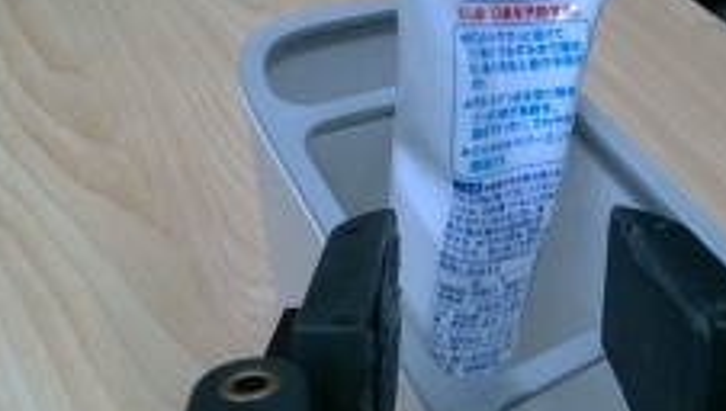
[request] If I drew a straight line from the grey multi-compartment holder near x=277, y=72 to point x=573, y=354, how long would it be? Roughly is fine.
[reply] approx. 4 inches
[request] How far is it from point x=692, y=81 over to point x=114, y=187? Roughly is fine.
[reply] approx. 11 inches
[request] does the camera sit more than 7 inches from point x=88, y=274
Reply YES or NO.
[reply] YES
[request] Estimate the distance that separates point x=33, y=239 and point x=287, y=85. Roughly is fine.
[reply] approx. 6 inches
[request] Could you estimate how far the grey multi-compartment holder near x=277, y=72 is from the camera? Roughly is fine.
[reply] approx. 7 inches
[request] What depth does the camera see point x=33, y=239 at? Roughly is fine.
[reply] approx. 11 inches
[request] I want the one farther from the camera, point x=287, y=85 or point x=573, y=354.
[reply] point x=287, y=85
